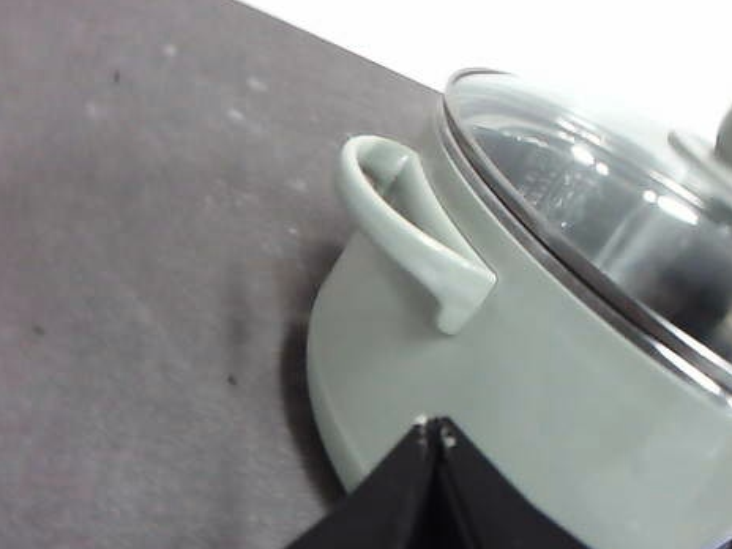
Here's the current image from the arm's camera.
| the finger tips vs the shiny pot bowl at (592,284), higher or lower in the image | lower |
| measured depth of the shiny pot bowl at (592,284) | 190 mm |
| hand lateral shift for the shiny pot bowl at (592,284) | right 42 mm |
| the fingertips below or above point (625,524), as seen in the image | above |
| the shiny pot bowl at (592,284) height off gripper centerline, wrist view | up 8 mm |
